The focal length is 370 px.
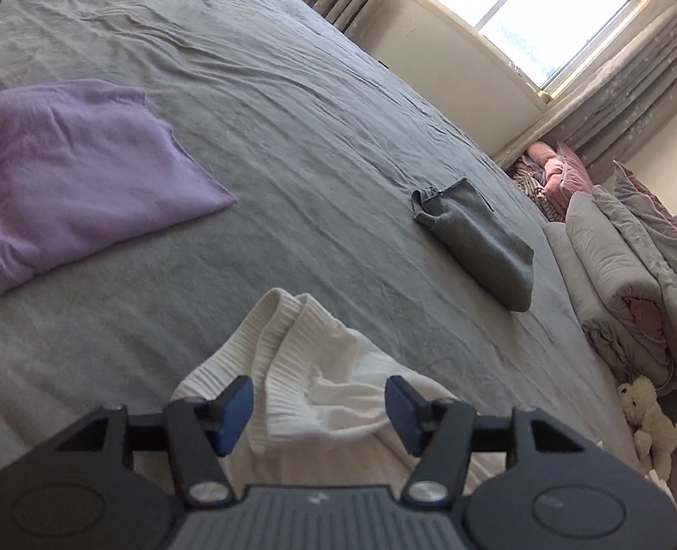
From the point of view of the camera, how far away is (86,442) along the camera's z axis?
70 millimetres

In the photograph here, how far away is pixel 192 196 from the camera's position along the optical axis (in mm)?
246

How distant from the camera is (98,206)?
0.186 meters

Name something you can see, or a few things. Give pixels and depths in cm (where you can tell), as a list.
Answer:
- folded grey garment [477,243]: 48.8 cm
- folded purple garment [73,173]: 18.8 cm
- plush toy [647,417]

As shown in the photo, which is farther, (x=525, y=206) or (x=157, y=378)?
(x=525, y=206)

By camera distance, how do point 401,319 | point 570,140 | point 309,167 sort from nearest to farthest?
point 401,319
point 309,167
point 570,140

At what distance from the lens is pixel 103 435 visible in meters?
0.075

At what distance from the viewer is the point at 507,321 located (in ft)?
1.643

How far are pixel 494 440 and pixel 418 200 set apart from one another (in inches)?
18.97

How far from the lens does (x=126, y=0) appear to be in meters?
0.441

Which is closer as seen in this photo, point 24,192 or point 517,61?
point 24,192

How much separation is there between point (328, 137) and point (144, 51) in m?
0.276

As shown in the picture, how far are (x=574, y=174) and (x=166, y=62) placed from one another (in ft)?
6.714

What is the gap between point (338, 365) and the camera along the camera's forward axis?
0.225 metres

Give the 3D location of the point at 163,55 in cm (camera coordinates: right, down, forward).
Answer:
(-21.5, -28.2, 37.6)

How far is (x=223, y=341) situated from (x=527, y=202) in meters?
1.520

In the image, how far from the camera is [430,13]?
6.577 ft

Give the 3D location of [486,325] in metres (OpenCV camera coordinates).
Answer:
(0.188, 0.062, 0.444)
